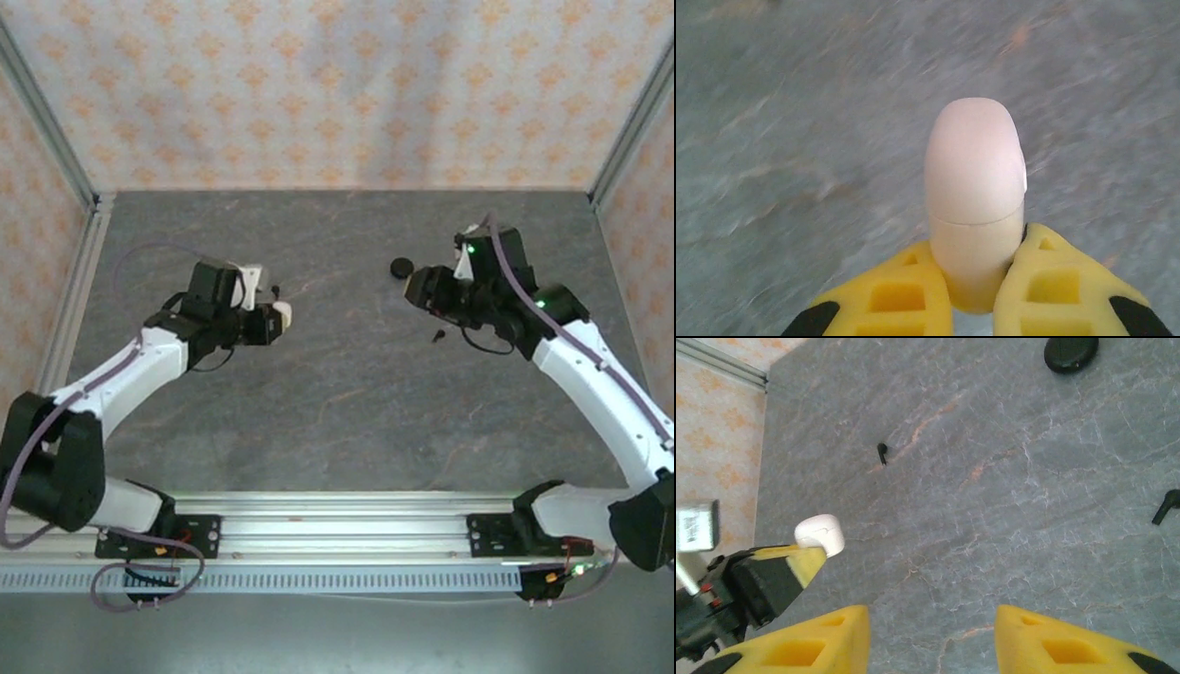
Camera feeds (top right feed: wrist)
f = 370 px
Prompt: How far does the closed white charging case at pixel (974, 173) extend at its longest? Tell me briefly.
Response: 4.5 cm end to end.

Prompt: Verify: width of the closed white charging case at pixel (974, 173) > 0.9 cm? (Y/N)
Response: Y.

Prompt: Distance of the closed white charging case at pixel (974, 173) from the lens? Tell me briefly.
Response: 6.9 cm or so.

